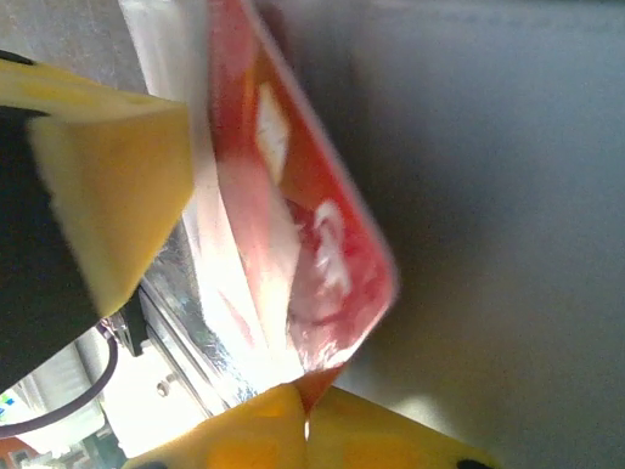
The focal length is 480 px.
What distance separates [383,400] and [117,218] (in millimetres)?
67

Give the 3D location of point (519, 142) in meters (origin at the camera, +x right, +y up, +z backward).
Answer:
(0.025, 0.011, -0.058)

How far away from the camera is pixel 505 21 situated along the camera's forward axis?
5.4 centimetres

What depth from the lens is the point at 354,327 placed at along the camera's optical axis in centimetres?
7.2

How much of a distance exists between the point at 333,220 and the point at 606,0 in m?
0.041

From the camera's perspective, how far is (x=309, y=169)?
0.234 ft

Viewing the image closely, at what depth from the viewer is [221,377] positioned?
7.59 inches

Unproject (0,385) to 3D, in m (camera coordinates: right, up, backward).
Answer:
(-0.049, -0.024, -0.074)

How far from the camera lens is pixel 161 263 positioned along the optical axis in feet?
0.670

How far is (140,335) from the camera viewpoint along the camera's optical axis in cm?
28.3

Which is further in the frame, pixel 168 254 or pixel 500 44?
pixel 168 254

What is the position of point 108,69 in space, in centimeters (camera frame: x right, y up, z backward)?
(-7.3, 5.9, -16.8)

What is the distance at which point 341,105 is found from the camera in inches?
3.15

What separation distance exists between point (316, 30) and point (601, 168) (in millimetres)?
49

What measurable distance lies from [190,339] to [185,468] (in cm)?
15.4

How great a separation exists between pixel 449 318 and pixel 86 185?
5.9 cm

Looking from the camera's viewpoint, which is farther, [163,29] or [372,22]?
[163,29]

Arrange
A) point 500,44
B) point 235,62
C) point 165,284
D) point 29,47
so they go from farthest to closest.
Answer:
point 29,47, point 165,284, point 235,62, point 500,44

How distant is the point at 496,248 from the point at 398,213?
1.8 cm

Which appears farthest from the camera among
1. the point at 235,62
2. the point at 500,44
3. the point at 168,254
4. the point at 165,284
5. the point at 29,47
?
the point at 29,47

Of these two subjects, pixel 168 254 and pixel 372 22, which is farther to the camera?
pixel 168 254

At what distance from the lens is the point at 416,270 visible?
0.080m

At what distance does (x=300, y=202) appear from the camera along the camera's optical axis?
0.247 ft
